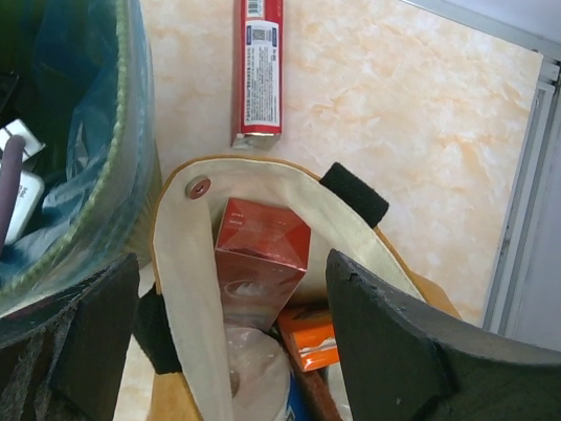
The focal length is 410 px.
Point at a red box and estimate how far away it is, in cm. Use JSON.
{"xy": [259, 2], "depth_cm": 44.0}
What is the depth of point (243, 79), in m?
0.420
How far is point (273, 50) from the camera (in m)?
0.427
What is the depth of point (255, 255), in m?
0.241
